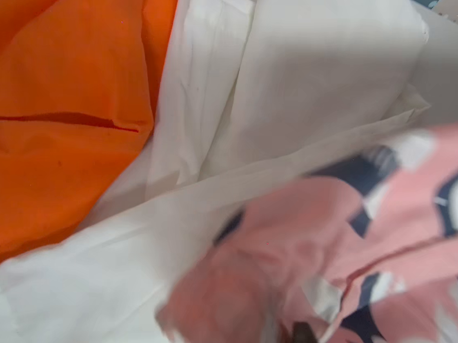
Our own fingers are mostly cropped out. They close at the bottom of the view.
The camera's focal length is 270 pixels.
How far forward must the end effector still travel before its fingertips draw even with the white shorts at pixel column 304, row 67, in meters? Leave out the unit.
0.192
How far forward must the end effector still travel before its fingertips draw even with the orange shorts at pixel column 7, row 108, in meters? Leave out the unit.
0.107
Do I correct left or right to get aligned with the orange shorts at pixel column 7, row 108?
left
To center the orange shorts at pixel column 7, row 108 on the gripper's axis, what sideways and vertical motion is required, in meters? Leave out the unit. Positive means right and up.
(-0.161, 0.049)
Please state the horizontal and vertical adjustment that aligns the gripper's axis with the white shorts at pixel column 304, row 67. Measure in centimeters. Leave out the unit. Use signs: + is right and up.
(3.2, 6.3)
